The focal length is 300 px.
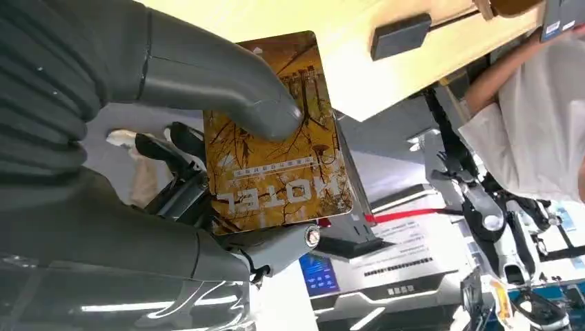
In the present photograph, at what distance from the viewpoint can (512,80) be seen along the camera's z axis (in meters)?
0.771

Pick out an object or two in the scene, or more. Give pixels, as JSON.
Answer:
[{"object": "card", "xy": [276, 153]}]

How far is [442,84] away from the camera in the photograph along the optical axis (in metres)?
2.348

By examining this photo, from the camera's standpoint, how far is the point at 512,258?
1.538m

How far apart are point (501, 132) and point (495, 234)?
1027mm

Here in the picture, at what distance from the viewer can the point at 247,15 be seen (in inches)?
11.09

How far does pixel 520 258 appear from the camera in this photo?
1557 mm

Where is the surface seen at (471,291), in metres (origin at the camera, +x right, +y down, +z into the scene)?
(2.530, 1.755, 4.191)

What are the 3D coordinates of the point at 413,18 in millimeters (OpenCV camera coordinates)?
(146, -181, 359)

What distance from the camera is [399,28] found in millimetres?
357

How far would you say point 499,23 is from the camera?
0.427 m

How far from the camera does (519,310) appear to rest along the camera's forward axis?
1.712 meters
